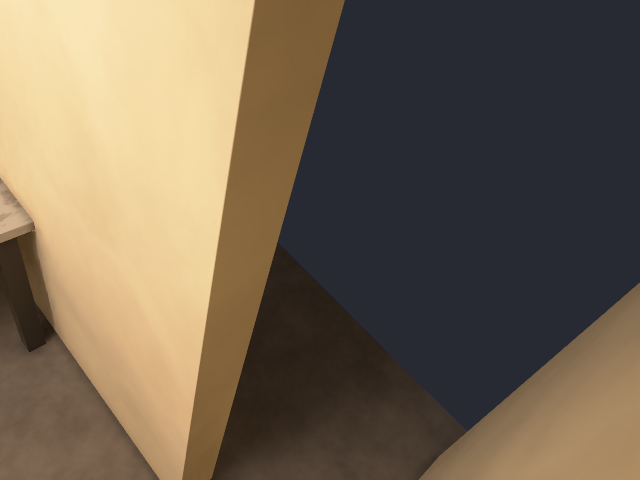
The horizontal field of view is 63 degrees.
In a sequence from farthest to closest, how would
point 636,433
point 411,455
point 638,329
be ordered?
point 411,455
point 638,329
point 636,433

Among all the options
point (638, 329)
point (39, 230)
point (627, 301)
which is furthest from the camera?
point (39, 230)

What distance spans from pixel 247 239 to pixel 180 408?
689 mm

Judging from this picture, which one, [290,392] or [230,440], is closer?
[230,440]

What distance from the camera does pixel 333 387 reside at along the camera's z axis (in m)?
2.37

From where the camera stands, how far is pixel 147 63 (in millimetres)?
755

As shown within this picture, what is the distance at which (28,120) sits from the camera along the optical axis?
4.173ft

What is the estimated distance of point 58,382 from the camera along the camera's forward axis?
208.9cm

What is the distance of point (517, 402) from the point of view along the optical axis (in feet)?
4.85

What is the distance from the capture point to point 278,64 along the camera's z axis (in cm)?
64.1

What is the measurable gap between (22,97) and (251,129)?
32.94 inches

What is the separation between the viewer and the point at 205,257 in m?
0.88

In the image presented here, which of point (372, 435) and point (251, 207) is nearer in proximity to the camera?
point (251, 207)

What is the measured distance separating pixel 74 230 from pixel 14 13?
0.55m

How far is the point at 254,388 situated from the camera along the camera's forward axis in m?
2.27

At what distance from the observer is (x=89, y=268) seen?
1.43 meters

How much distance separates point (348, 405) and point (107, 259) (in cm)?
140.9

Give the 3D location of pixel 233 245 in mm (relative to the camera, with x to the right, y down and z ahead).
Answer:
(-144, 9, 871)

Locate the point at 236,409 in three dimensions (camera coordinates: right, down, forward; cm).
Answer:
(-35.0, 71.1, 219.2)

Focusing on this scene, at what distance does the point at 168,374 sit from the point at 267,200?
2.239 ft

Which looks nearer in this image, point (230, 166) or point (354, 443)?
point (230, 166)

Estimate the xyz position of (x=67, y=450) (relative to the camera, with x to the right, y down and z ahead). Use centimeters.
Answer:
(-93.5, 78.0, 193.7)

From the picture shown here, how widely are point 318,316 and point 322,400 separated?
0.44 meters
